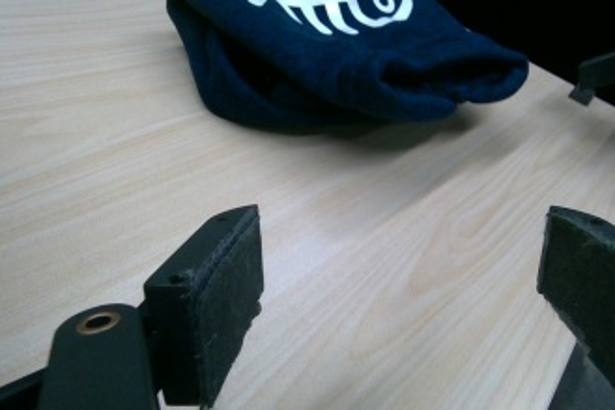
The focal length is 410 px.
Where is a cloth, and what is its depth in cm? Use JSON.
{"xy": [324, 51], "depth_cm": 20.9}
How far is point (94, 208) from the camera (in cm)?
16.7
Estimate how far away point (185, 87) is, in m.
0.245
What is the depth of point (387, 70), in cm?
20.0
